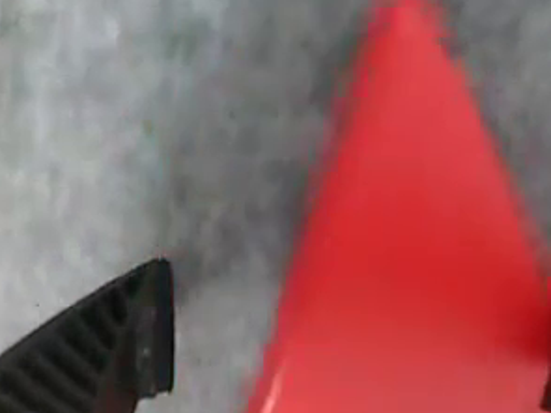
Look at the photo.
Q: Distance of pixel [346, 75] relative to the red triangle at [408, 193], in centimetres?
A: 1.7 cm.
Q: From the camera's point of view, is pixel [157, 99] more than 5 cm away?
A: Yes.
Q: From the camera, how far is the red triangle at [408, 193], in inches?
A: 4.3 in.
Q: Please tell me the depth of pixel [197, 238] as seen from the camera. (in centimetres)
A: 11.4 cm.
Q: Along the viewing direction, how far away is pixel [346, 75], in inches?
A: 4.2 in.
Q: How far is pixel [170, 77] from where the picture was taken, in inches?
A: 4.0 in.
